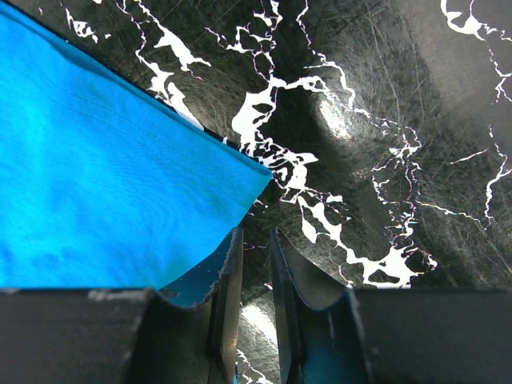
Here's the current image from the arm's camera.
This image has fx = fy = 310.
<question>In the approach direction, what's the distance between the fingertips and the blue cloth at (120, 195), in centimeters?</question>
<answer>Approx. 2.1 centimeters.</answer>
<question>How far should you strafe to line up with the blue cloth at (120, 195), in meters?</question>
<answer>Left by 0.069 meters.</answer>
